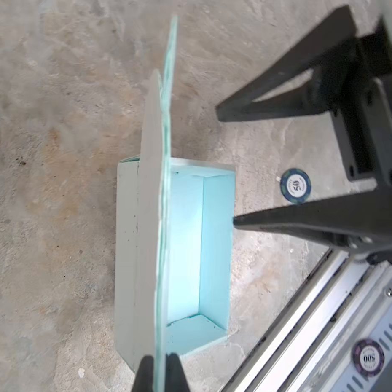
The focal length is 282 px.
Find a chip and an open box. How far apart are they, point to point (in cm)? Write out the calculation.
Chip: at (296, 186), depth ≈ 35.0 cm
Open box: at (213, 245), depth ≈ 27.3 cm
Offset across the image ≈ 13.1 cm
Depth offset = 35.0 - 27.3 = 7.7 cm
Straight-line distance = √(offset across the image² + depth offset²) = √(13.1² + 7.7²) = 15.2 cm
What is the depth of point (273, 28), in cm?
36.5
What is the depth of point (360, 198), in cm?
12.6
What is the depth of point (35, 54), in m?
0.32
